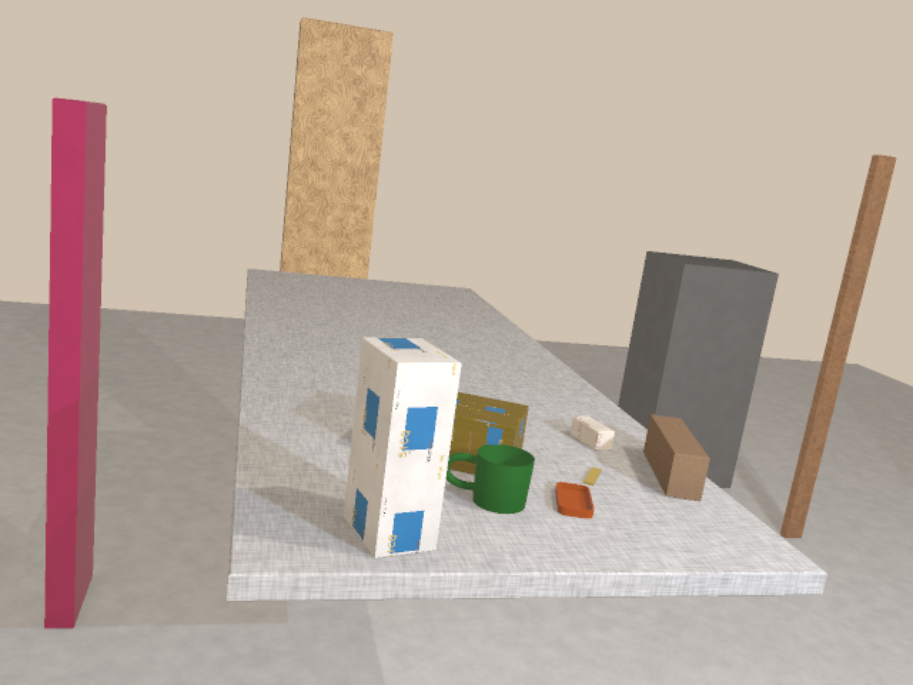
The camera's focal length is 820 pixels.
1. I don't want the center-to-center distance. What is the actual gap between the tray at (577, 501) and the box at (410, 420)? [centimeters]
19.4
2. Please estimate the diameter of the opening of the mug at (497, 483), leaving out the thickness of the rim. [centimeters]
6.8
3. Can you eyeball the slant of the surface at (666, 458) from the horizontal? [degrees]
90
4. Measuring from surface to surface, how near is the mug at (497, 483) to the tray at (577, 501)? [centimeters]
4.0
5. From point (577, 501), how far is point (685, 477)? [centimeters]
16.3
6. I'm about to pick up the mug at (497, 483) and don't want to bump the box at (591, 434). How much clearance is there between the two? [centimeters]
24.4
